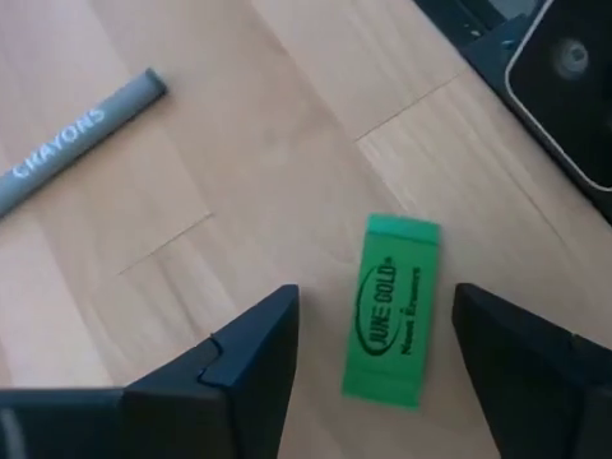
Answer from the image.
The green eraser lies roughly 0.8 cm from the fingertips.
